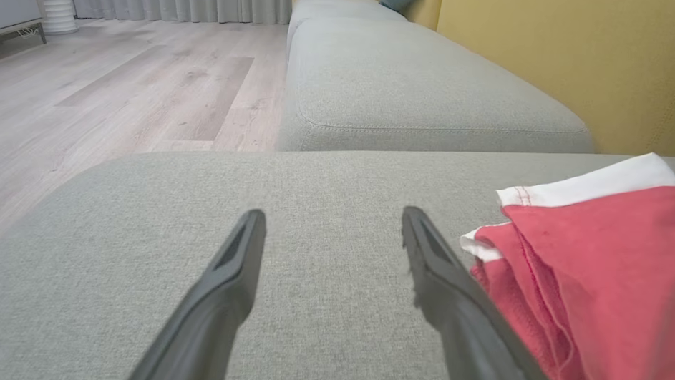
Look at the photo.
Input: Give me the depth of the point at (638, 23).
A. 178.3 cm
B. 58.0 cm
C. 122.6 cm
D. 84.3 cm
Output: B
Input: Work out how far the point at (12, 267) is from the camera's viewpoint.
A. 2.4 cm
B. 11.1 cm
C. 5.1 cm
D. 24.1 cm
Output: D
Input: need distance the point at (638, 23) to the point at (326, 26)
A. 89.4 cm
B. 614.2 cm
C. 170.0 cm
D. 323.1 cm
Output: A
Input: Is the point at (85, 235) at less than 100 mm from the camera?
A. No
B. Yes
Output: A
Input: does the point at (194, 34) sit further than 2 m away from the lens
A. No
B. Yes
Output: B
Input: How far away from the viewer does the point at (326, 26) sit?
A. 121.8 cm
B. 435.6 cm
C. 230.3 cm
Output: A
